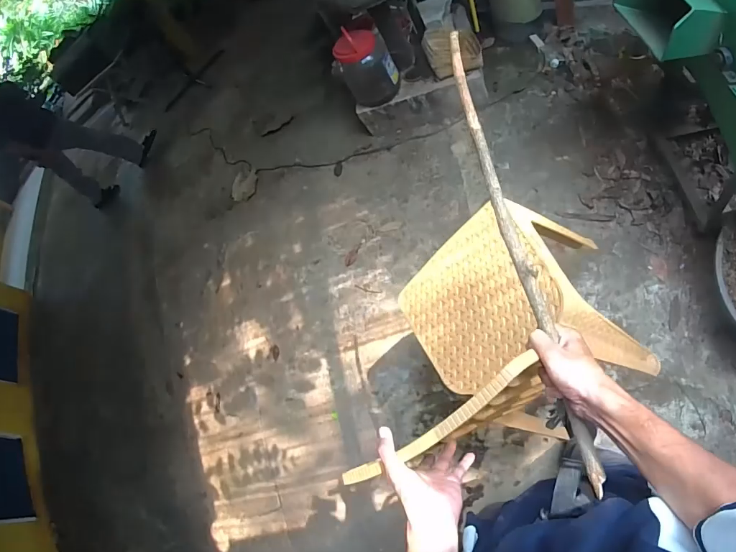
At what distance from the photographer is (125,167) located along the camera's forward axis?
113.78 inches

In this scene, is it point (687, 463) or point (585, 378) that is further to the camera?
point (585, 378)

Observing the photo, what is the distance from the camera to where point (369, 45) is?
1626 millimetres

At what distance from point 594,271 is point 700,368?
53.7 centimetres

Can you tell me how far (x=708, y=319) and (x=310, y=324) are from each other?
159.7 cm

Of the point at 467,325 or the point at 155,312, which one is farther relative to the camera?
the point at 155,312

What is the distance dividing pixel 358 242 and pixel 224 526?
1.475 meters

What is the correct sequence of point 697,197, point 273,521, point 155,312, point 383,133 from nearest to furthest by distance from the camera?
point 697,197 < point 273,521 < point 383,133 < point 155,312

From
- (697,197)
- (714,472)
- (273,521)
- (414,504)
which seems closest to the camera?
(714,472)

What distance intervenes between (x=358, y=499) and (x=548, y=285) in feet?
3.830

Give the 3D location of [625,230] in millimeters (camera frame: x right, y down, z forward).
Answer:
(953, -202, 1459)

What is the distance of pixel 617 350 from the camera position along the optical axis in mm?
867

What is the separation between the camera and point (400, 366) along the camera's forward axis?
1.628 m

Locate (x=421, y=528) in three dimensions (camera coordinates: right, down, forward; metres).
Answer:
(0.050, 0.287, 0.445)

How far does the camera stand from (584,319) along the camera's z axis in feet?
2.651

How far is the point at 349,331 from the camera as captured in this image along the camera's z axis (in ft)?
5.884

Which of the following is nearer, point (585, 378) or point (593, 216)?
point (585, 378)

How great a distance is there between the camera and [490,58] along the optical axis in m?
2.074

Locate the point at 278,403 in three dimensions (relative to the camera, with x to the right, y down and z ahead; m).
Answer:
(-0.396, 0.521, 1.807)

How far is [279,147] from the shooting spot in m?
2.317

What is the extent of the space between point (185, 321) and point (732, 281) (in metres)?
2.455

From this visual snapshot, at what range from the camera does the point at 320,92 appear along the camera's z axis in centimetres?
230.3

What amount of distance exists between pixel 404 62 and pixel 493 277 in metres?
1.421
